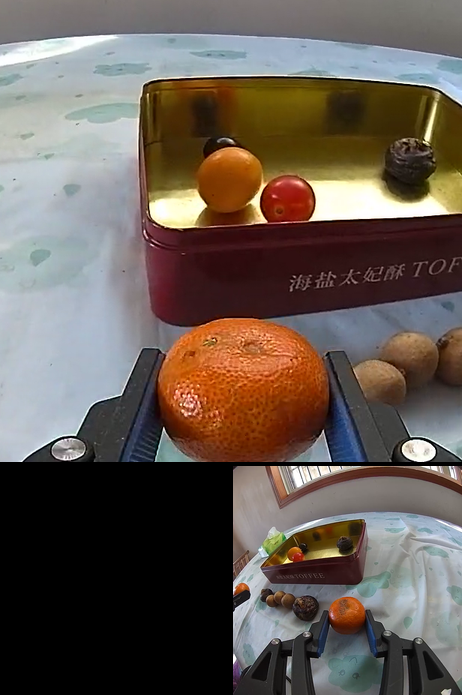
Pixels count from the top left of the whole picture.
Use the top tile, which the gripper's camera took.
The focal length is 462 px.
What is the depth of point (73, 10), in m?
0.65
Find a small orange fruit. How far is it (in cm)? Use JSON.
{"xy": [228, 179], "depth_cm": 24.9}
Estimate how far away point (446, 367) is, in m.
0.17
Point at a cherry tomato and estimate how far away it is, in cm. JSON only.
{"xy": [288, 196], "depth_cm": 24.3}
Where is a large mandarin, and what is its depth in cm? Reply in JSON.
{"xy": [243, 408], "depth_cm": 9.2}
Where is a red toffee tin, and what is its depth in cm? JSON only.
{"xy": [352, 269], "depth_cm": 19.7}
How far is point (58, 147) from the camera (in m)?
0.32
